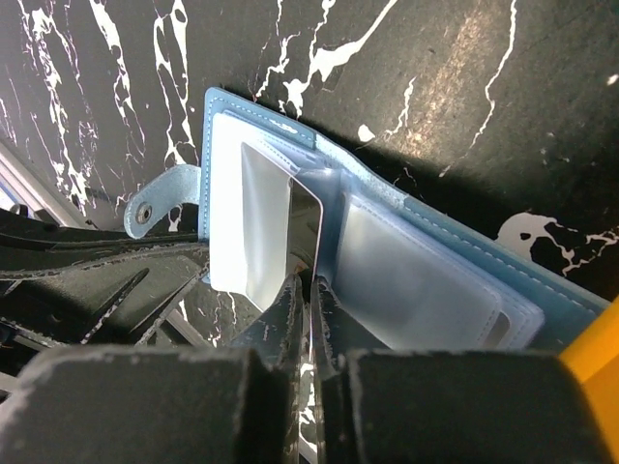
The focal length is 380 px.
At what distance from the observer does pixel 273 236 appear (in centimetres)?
15.2

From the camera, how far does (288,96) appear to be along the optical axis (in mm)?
137

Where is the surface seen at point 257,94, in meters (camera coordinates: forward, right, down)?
(0.146, -0.021, -0.055)

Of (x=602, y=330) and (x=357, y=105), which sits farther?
(x=357, y=105)

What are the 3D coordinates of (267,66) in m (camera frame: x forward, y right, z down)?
(0.137, -0.017, -0.062)

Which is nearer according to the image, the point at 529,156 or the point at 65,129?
the point at 529,156

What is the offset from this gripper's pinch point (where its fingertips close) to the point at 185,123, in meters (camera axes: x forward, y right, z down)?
(0.033, -0.060, -0.074)

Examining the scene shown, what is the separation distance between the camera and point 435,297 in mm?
110

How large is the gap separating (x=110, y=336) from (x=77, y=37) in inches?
6.65

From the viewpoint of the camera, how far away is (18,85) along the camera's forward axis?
0.301 metres

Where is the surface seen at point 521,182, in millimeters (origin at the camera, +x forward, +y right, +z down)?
(100, 55, -14)

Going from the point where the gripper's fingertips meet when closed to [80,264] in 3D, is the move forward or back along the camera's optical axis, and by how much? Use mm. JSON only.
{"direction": "forward", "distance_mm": 20}

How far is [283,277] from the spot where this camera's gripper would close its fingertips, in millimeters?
11

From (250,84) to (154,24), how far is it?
62 millimetres

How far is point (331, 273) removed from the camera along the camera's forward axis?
138 mm

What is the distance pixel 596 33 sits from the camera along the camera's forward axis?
79 millimetres

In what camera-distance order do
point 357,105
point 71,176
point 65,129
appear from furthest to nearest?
point 71,176 > point 65,129 > point 357,105

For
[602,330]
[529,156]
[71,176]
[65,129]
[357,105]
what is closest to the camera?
[602,330]

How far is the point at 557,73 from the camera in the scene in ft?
0.282

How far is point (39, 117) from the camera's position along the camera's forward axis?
0.301m

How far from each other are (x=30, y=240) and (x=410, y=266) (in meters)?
0.170

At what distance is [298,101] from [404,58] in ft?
0.140

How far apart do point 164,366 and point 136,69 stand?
19.8cm

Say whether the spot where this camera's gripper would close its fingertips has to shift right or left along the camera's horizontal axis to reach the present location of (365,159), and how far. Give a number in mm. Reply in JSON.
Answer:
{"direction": "right", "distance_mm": 19}

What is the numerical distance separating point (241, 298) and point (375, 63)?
0.148 meters

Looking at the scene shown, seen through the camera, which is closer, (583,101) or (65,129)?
(583,101)

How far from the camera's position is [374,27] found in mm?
108
